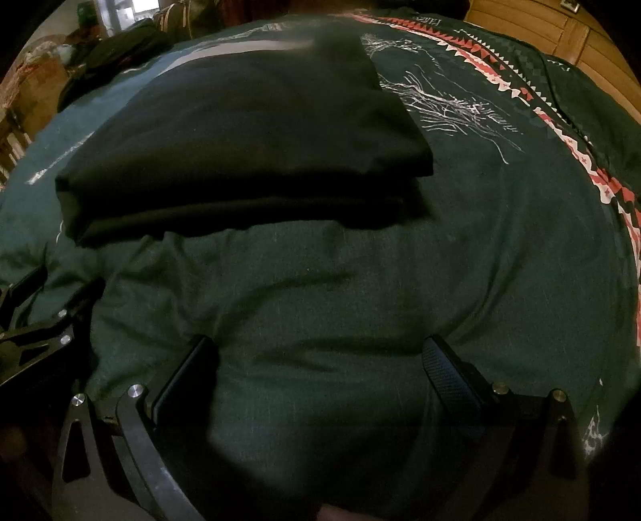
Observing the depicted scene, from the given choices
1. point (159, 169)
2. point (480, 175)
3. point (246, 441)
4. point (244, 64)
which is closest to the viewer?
point (246, 441)

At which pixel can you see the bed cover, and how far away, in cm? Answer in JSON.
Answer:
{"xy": [461, 249], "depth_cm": 10.7}

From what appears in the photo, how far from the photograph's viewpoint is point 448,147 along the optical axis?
0.140 m

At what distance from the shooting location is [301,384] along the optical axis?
8.8cm

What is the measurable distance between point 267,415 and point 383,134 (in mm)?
134

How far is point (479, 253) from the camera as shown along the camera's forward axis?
10.5cm

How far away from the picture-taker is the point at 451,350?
8.3 cm

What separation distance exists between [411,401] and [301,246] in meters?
0.080

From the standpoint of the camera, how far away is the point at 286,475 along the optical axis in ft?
0.230

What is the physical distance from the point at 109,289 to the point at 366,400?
0.479 ft

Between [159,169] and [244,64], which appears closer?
[159,169]

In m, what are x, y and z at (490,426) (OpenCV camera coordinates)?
(0.052, 0.048, 0.050)

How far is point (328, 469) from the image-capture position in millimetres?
72

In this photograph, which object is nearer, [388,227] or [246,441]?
[246,441]

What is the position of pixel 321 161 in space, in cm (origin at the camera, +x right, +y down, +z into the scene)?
(0.1, -4.6, 9.8)

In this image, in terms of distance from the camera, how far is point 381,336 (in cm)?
9.4

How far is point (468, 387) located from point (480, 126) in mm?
211

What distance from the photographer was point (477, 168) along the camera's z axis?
0.130 meters
